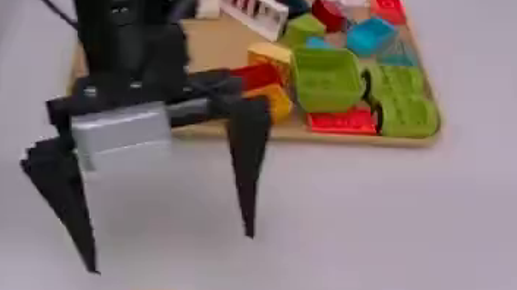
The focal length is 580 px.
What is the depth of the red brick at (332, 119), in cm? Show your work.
Actual size ≈ 6.6 cm
Edge pixels: (308, 119), (374, 121)
Size in the image = √((374 - 308)² + (121 - 119)²) = 66 px
Distance = focal length × actual size / size in the image = 580 × 6.6 / 66 = 58.0 cm
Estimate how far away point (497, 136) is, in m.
0.593
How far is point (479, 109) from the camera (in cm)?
61.6
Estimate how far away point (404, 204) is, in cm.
52.7
